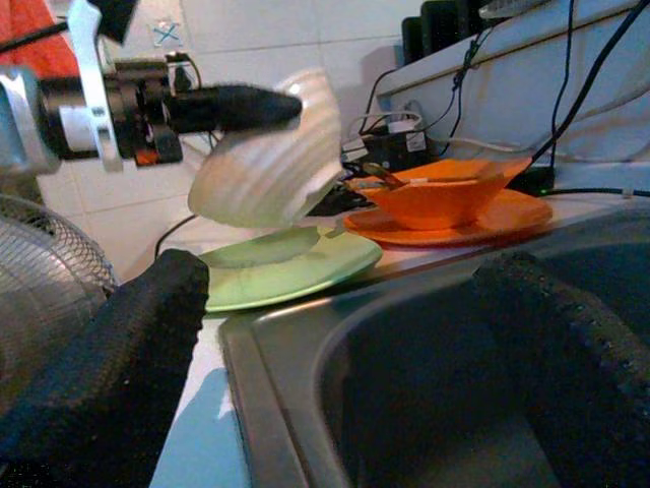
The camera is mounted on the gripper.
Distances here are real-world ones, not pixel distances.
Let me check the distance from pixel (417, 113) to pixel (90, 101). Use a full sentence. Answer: Pixel (417, 113) and pixel (90, 101) sit about 72.2 centimeters from each other.
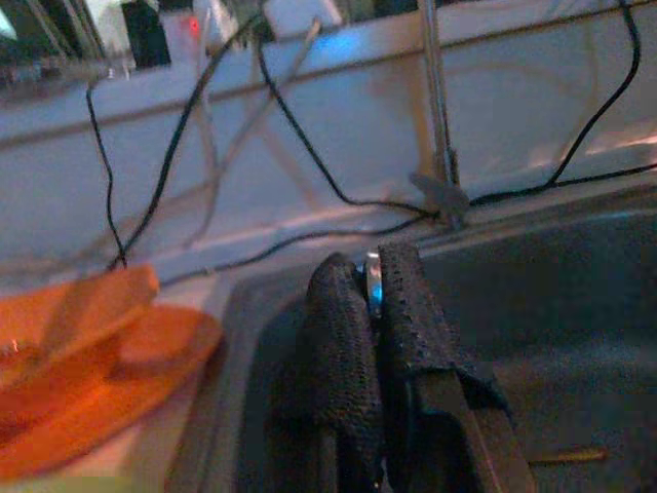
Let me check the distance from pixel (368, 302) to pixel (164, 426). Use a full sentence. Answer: Pixel (368, 302) and pixel (164, 426) sit about 24.3 centimeters from each other.
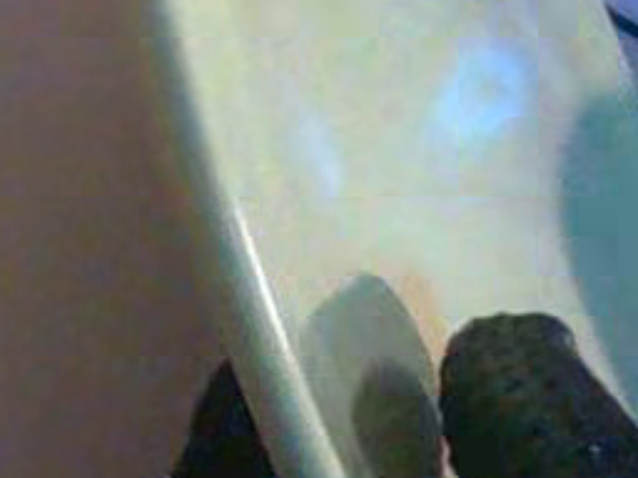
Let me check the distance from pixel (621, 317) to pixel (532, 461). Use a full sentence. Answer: Pixel (621, 317) and pixel (532, 461) sit about 12.9 centimeters from each other.
